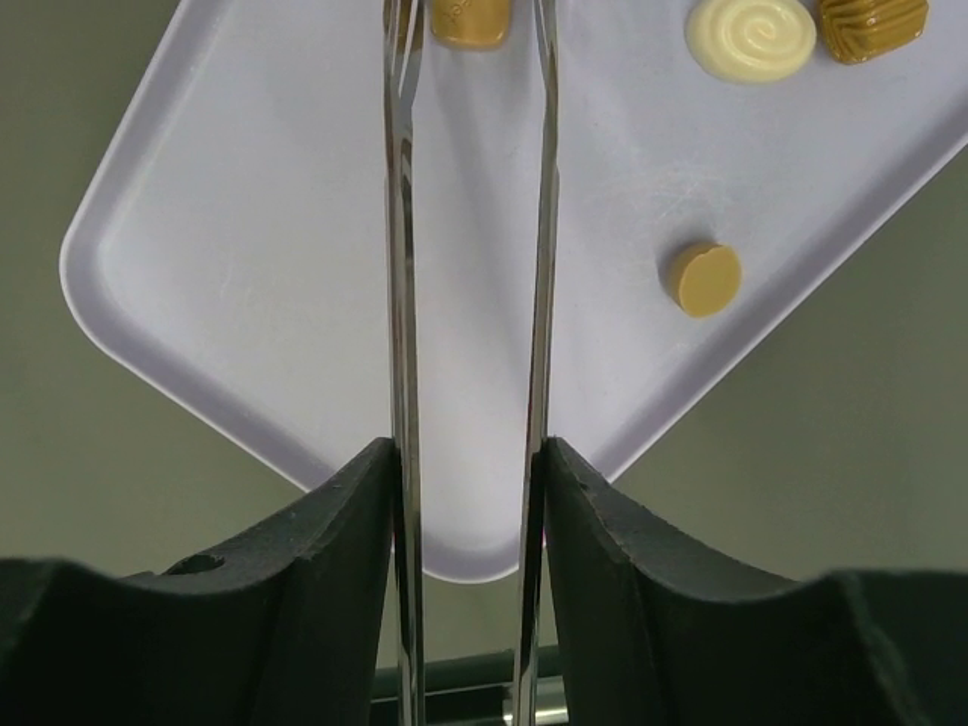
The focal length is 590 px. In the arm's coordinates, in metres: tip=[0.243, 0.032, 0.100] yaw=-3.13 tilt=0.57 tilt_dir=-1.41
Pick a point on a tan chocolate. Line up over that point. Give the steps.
Tan chocolate: pixel (862, 31)
Spot straight below the gripper: (492, 351)
Error right in the picture ≈ 0.105 m
Error up in the picture ≈ 0.106 m
Picture right, in the arm's axes = (cos(yaw), sin(yaw)) = (cos(-3.13), sin(-3.13)) = (-1.000, -0.012)
Picture up, in the arm's axes = (-sin(yaw), cos(yaw)) = (0.012, -1.000)
Move = error right × picture right + error up × picture up = 0.105 × (-1.000, -0.012) + 0.106 × (0.012, -1.000) = (-0.104, -0.107) m
New position = tip + move = (0.243, 0.032) + (-0.104, -0.107) = (0.139, -0.075) m
Length of the move = √((-0.104)² + (-0.107)²) = 0.149 m
Lined up to begin with (within 0.02 m)? 0.149 ≥ 0.02, so no
